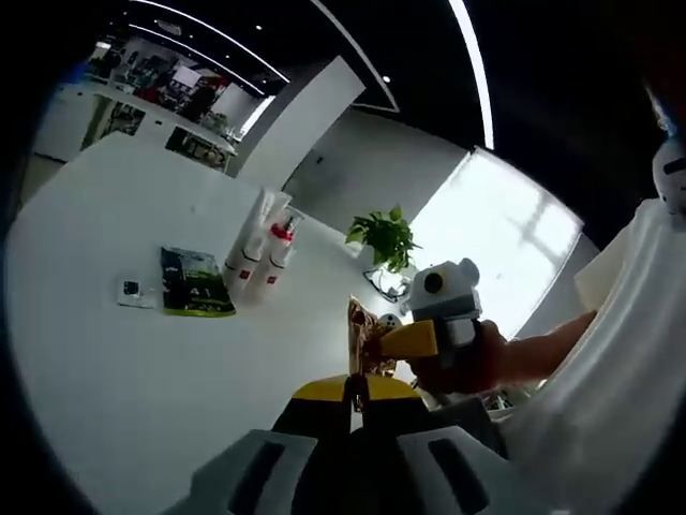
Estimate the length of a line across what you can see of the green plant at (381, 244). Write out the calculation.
Actual span ≈ 32.9 cm
Edges: (371, 213), (390, 271)
Apparent span = √((390 - 371)² + (271 - 213)²) = 61 px
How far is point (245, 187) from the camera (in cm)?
96.4
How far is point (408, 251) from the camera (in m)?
1.178
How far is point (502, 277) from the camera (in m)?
1.995
